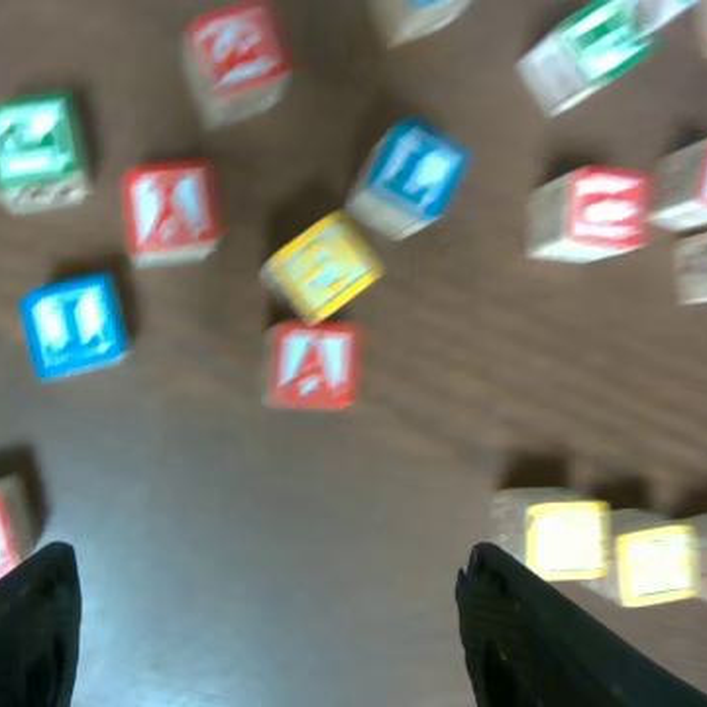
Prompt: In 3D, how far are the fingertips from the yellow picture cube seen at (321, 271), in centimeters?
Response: 16cm

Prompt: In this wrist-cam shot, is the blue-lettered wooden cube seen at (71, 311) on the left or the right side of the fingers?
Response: Left

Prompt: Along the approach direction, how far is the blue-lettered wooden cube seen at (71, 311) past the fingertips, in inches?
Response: 5in

